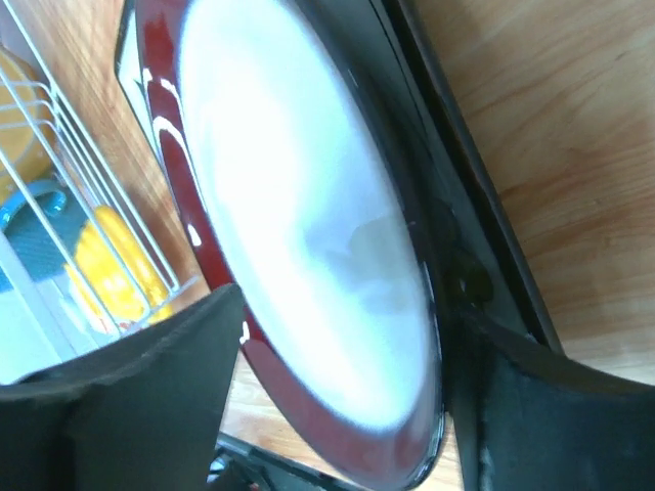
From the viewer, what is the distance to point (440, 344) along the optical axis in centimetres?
11.7

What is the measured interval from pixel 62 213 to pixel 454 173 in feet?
1.45

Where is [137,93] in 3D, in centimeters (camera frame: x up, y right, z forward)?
(8.8, -10.9, 25.9)

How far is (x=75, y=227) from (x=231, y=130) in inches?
13.54

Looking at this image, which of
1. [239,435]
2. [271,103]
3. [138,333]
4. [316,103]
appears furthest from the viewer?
[239,435]

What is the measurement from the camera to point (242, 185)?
0.19 meters

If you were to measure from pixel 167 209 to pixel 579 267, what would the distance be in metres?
0.33

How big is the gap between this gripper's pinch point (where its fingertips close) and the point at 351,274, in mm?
9

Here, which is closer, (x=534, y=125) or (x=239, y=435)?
(x=534, y=125)

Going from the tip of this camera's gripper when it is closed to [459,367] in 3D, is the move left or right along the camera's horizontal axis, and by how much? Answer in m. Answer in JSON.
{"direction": "right", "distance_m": 0.030}

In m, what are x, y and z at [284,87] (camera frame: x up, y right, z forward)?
(0.049, -0.013, 0.136)

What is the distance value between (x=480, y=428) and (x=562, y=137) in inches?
2.94

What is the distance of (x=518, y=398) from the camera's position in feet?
0.23

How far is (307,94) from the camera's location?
0.13 metres

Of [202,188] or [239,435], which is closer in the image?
[202,188]

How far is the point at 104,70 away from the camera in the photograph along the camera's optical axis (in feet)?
1.10

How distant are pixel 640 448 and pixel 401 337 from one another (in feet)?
0.30

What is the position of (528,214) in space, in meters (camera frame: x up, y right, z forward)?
(0.009, 0.060, 0.126)

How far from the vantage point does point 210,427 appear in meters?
0.12

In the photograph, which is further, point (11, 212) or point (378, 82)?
point (11, 212)

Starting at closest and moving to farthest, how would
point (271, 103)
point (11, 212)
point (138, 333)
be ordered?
1. point (138, 333)
2. point (271, 103)
3. point (11, 212)

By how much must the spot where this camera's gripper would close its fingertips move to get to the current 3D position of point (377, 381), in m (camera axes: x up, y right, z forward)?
(-0.032, 0.014, 0.009)

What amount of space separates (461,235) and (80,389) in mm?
93

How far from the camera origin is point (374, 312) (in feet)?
0.48

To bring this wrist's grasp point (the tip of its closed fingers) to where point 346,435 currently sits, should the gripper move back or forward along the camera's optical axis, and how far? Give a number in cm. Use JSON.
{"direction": "forward", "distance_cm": 3.2}

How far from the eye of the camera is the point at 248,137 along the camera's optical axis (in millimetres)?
171

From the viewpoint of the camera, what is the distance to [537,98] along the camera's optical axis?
110mm
